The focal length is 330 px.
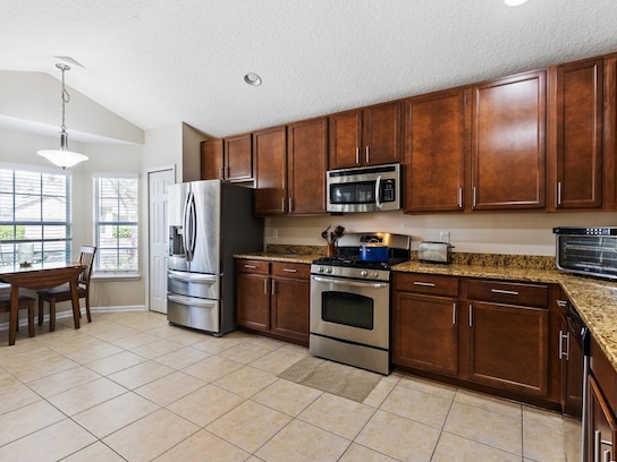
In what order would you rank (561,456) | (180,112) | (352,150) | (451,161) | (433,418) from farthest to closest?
(180,112), (352,150), (451,161), (433,418), (561,456)

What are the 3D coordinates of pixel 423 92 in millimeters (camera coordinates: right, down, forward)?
(1039, -1260, 2993)

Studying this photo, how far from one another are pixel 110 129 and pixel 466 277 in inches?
184

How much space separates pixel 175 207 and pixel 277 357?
2212mm

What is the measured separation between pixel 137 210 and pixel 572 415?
204 inches

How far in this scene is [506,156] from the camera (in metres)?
2.64

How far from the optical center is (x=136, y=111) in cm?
430

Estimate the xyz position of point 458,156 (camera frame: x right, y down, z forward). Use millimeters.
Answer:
(1275, -634, 2825)

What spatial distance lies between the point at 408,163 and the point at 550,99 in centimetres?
110

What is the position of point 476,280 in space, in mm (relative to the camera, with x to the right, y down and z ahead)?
(1251, 366, 2485)

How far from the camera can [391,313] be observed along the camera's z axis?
2.85m

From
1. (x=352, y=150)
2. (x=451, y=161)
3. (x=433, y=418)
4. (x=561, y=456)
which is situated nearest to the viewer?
(x=561, y=456)

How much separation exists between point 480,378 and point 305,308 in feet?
5.32

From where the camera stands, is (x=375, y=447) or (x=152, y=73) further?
(x=152, y=73)

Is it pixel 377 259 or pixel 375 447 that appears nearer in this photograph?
pixel 375 447

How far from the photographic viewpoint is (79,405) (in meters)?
2.30

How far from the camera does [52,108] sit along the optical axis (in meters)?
3.88

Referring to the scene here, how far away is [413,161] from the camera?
303 cm

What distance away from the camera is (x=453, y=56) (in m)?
2.62

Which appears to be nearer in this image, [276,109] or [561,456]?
[561,456]

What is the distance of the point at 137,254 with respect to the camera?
15.9 ft

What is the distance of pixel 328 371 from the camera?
2.91 metres

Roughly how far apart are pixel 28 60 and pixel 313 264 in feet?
12.0
